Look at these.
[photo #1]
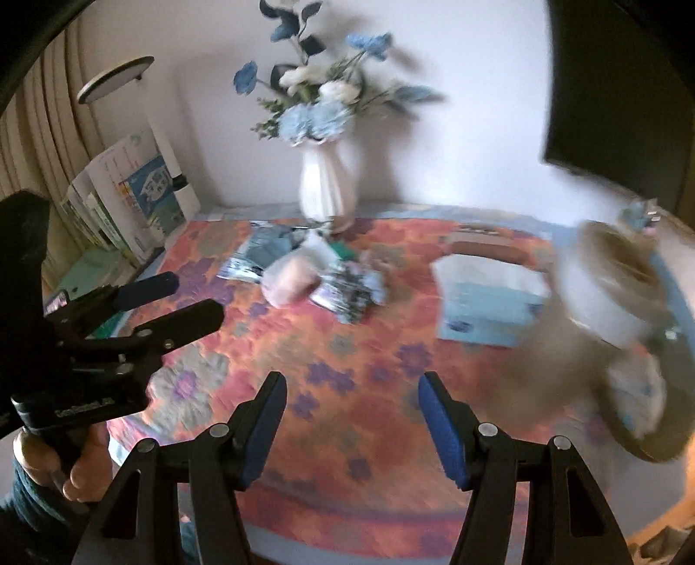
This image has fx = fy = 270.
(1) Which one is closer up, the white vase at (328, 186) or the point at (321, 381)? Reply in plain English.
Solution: The point at (321, 381).
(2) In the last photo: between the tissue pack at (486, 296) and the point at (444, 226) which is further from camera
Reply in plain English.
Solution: The point at (444, 226) is the farther one.
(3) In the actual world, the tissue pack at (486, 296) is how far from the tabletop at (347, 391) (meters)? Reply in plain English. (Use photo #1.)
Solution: ~0.177 m
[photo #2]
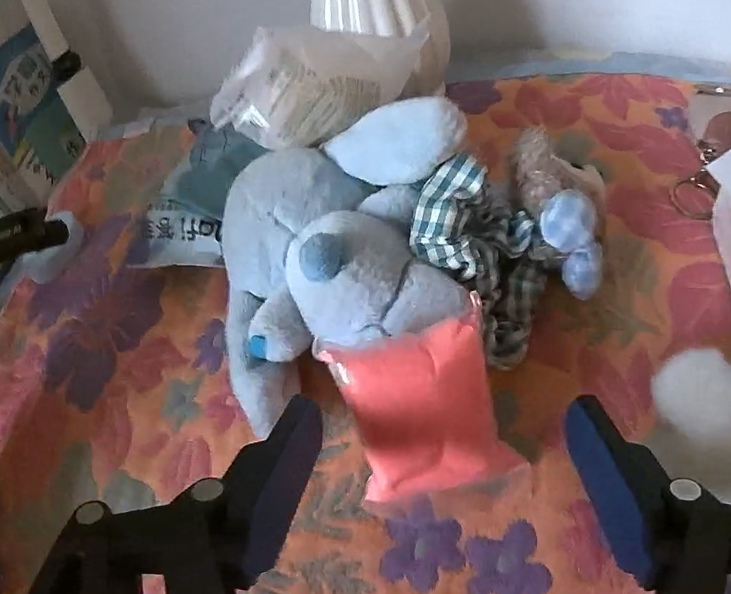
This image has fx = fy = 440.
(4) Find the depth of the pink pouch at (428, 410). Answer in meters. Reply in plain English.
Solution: Roughly 0.113 m.
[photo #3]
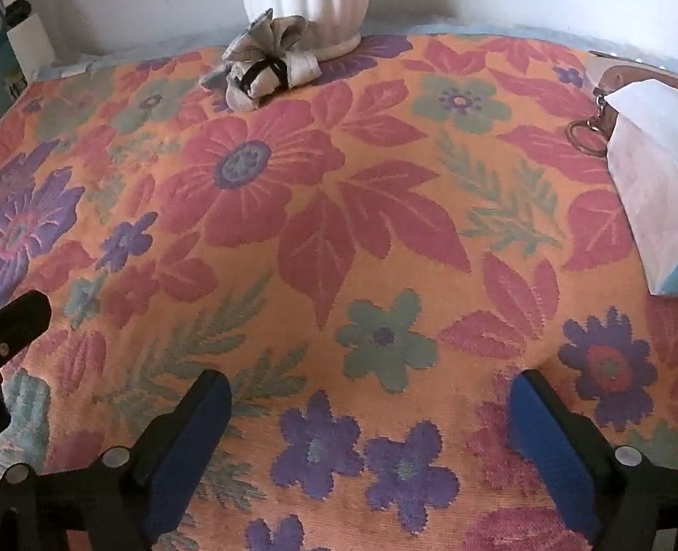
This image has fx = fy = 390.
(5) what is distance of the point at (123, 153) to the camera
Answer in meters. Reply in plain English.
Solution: Looks like 0.220 m.
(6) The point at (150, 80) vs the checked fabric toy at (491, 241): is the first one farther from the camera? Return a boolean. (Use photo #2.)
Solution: true
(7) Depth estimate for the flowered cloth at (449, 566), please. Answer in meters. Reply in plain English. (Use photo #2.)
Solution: The camera is 0.124 m from the flowered cloth at (449, 566).
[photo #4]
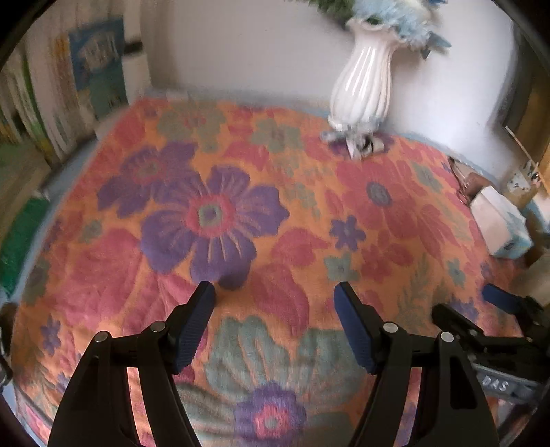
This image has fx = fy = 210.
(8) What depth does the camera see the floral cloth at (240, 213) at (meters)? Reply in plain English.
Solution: The depth is 0.162 m.
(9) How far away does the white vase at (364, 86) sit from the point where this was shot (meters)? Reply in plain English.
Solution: The white vase at (364, 86) sits about 0.215 m away.
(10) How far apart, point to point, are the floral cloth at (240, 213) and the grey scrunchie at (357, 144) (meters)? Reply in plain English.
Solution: roughly 0.161 m
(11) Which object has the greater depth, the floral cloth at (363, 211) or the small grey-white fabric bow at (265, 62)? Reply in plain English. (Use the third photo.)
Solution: The small grey-white fabric bow is the more distant one.
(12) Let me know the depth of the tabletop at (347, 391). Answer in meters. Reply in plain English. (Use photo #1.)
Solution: Somewhere near 0.272 m.
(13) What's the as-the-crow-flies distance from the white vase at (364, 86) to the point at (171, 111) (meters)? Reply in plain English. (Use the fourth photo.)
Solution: ~0.268 m
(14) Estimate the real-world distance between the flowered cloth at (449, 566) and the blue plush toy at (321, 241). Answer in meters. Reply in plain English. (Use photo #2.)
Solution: 0.116 m or so.
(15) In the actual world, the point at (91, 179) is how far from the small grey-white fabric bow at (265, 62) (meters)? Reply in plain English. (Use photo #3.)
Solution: Straight line: 0.133 m.
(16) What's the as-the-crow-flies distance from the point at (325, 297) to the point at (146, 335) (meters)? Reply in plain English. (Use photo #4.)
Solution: The distance is about 0.106 m.
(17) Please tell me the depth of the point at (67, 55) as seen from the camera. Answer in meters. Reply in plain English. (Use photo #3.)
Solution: It's 0.353 m away.
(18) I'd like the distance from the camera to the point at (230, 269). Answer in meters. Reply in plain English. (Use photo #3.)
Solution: 0.156 m.
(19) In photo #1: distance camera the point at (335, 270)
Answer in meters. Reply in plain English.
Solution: Around 0.307 m.
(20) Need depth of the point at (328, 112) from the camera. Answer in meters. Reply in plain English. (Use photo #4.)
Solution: I'd say 0.306 m.
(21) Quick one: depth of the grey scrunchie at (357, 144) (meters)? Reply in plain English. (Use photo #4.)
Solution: Its depth is about 0.219 m.
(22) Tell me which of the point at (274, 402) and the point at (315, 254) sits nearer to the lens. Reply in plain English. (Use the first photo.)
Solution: The closer one is the point at (274, 402).
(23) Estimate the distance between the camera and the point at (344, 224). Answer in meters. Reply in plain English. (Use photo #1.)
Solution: 0.440 m or so.
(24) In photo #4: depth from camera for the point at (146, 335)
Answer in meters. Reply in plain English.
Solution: The camera is 0.064 m from the point at (146, 335).
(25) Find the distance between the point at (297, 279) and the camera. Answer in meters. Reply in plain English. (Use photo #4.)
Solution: The depth is 0.136 m.
